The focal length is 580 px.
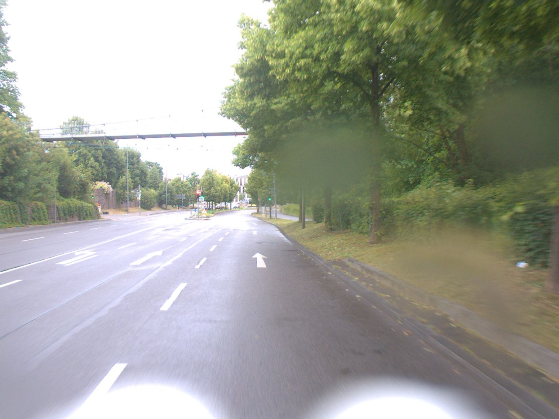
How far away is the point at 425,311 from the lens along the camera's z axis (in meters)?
7.97

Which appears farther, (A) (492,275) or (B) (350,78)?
(B) (350,78)

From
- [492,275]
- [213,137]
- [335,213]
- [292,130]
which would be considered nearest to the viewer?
[492,275]

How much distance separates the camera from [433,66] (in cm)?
1423

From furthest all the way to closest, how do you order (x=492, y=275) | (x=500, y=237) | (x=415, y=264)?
(x=415, y=264) → (x=500, y=237) → (x=492, y=275)

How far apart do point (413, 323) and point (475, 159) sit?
2102cm

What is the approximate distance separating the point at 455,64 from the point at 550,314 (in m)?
8.52

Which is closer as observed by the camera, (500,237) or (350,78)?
(500,237)

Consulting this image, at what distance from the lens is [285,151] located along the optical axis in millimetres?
26663

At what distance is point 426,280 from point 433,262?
5.87 feet

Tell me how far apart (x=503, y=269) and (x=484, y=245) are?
1631 millimetres

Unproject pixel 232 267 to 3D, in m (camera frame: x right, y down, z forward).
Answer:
(-1.26, 1.46, 15.53)

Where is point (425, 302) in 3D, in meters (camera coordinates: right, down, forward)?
(2.13, 1.30, 8.58)

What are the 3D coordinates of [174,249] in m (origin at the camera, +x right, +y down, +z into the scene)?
(-3.89, 1.41, 21.46)

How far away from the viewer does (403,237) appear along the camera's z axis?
53.8 feet

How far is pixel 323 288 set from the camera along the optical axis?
11425 mm

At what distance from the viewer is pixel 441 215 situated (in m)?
13.1

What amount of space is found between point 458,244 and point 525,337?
6849 mm

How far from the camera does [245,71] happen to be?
1615 cm

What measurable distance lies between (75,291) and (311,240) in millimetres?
15219

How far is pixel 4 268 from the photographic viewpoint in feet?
46.7

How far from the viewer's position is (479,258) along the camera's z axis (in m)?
11.1

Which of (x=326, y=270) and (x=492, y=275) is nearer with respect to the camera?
(x=492, y=275)
